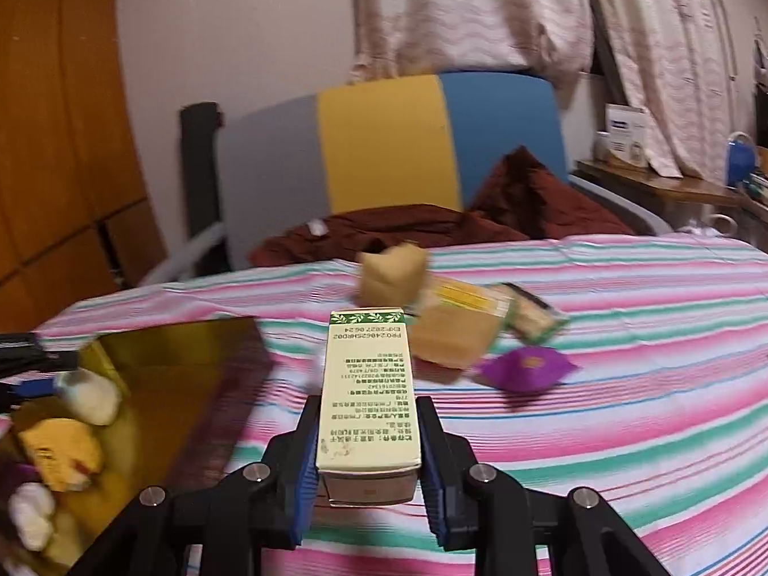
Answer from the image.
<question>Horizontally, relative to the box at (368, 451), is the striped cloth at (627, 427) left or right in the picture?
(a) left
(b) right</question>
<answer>b</answer>
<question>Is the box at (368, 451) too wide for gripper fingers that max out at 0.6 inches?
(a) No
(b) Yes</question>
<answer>b</answer>
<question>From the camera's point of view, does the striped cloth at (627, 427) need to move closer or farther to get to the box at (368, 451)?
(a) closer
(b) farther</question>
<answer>a</answer>
